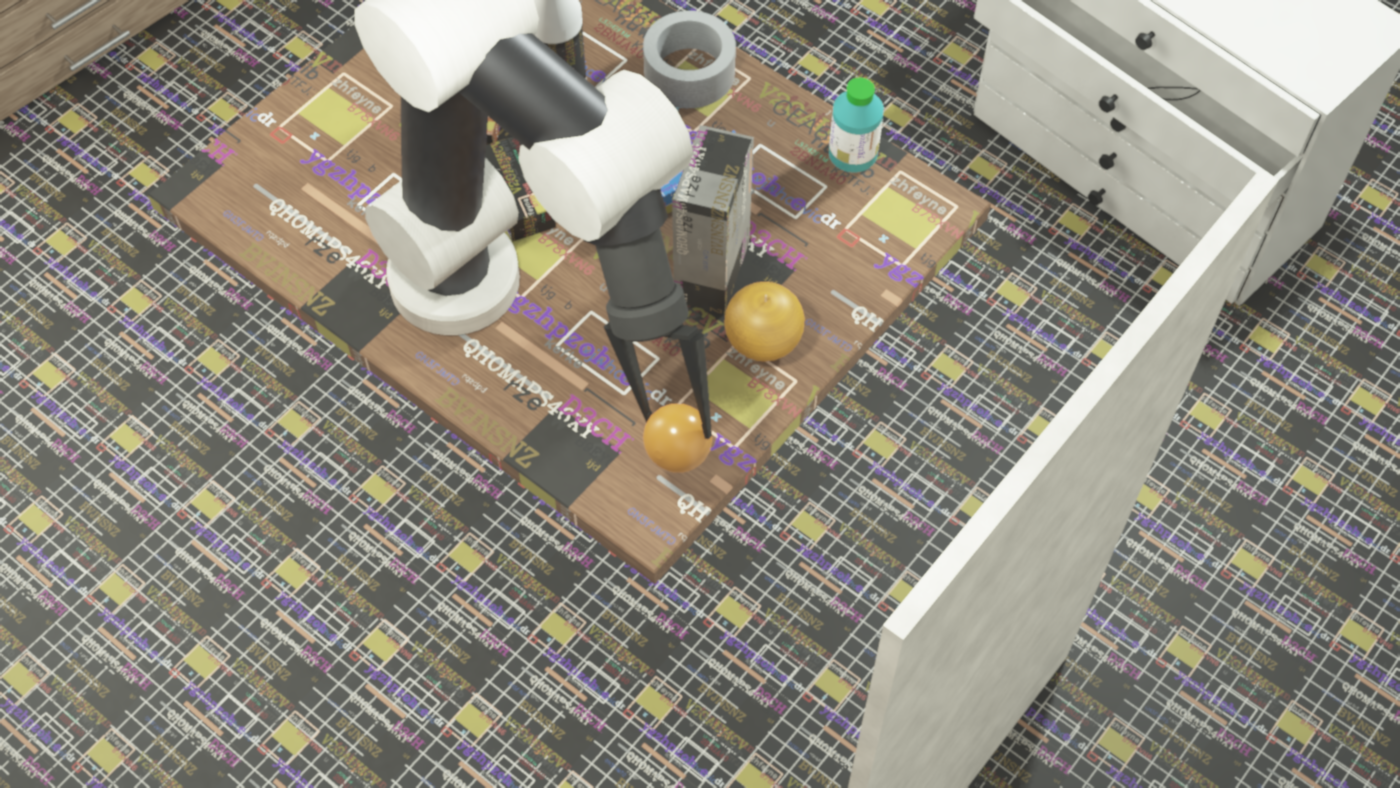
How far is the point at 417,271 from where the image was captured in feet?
6.148

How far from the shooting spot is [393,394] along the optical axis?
296.5 centimetres

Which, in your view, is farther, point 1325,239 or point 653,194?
point 1325,239

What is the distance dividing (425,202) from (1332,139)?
157.9 centimetres

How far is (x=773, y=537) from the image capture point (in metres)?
2.834

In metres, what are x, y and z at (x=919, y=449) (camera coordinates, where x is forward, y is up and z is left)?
(2.915, -0.088, -0.349)

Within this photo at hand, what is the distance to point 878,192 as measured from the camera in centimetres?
206.0

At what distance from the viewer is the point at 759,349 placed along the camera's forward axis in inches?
74.61

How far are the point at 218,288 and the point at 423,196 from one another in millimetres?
1402

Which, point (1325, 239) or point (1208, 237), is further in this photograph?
point (1325, 239)

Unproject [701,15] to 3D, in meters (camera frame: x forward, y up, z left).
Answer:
(2.132, 0.441, -0.002)

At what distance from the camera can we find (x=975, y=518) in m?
1.555

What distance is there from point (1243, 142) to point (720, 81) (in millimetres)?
1115

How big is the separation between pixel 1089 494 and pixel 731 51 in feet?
2.129

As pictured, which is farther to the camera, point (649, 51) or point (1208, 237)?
point (649, 51)

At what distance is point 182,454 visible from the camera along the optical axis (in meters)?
2.907

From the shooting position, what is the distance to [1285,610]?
2.773 meters

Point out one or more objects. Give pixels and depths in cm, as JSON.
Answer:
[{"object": "bottle", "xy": [856, 127], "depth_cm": 200.7}]
